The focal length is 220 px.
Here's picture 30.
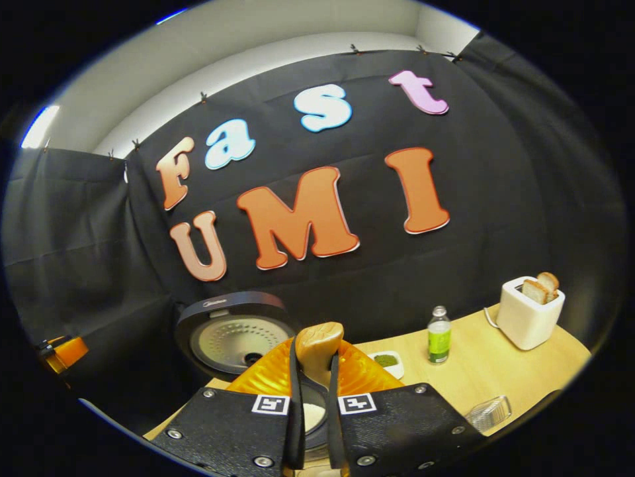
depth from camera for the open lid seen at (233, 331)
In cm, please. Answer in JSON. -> {"estimate_cm": 30.6}
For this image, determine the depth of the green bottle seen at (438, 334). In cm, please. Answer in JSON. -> {"estimate_cm": 40.9}
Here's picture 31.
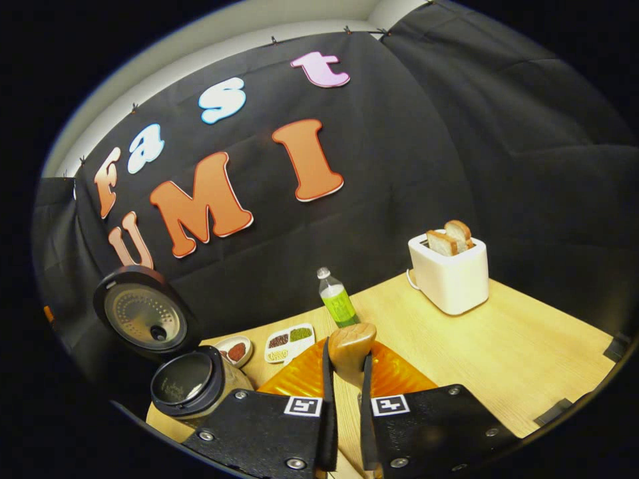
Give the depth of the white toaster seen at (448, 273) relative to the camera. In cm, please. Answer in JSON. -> {"estimate_cm": 35.7}
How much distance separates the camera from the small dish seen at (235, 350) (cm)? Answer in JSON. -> {"estimate_cm": 58.3}
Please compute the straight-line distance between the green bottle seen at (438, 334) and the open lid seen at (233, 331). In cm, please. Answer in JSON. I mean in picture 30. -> {"estimate_cm": 46.5}
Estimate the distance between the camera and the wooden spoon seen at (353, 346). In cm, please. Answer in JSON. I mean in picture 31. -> {"estimate_cm": 10.1}
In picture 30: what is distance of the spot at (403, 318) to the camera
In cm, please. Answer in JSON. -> {"estimate_cm": 66.9}
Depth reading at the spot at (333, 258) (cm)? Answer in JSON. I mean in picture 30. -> {"estimate_cm": 69.3}
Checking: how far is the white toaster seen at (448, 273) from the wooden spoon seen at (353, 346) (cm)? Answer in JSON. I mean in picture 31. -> {"estimate_cm": 34.8}
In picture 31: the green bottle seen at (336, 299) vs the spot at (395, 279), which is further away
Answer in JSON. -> {"estimate": "spot at (395, 279)"}
